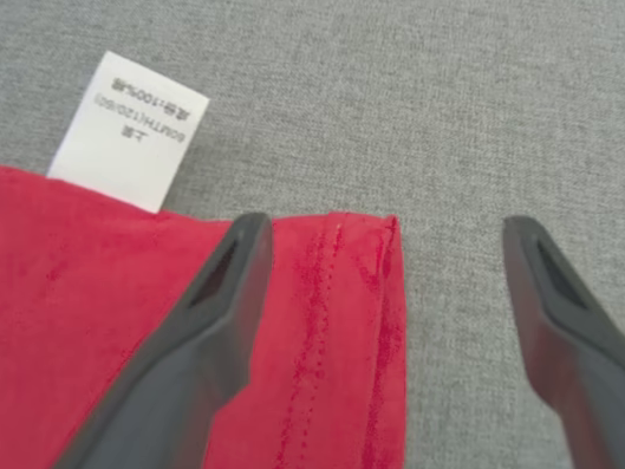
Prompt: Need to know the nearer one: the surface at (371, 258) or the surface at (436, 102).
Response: The surface at (371, 258).

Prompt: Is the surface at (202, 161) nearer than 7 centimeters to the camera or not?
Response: Nope.

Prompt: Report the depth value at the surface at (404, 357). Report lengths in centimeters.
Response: Around 13.9 centimeters.

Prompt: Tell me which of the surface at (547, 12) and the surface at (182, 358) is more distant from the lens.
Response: The surface at (547, 12).

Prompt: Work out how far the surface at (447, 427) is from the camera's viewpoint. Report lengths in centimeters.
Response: Around 13.4 centimeters.

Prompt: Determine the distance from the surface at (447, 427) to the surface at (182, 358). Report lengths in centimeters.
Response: Around 7.8 centimeters.

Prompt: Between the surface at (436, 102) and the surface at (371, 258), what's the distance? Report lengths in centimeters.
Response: Around 6.3 centimeters.

